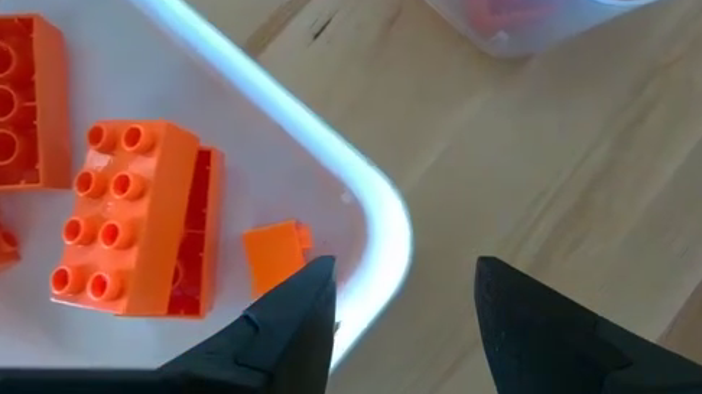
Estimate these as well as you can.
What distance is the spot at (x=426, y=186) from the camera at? 8.1 inches
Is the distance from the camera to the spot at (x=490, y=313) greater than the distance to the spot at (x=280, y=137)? nope
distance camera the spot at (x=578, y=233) 8.2 inches
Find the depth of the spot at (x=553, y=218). 8.2 inches
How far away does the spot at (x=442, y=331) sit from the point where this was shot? 8.0 inches
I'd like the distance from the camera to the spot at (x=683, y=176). 8.3 inches
